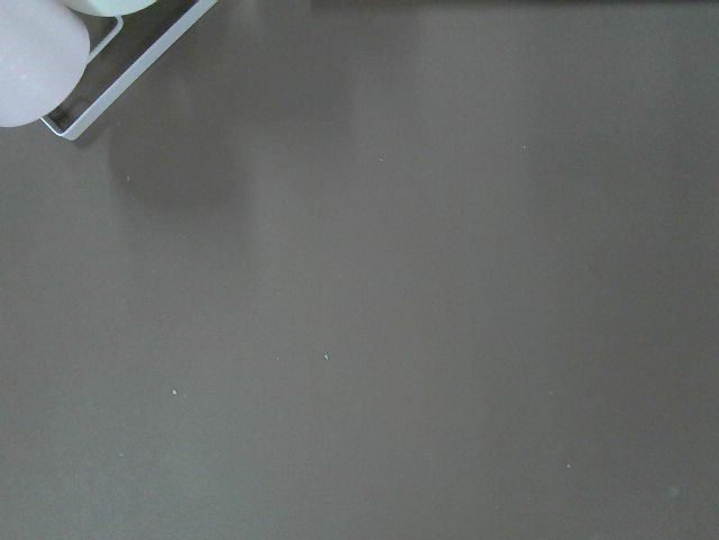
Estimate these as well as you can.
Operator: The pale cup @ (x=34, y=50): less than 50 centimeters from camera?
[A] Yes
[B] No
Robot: [A]
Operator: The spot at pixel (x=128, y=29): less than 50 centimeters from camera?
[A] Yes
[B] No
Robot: [A]
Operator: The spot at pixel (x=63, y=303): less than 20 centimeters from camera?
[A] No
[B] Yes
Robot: [A]
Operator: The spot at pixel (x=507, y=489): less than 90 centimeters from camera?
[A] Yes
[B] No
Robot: [A]
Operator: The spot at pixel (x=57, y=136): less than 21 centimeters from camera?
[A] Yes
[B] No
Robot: [B]
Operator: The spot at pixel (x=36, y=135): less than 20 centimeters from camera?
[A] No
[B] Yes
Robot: [A]
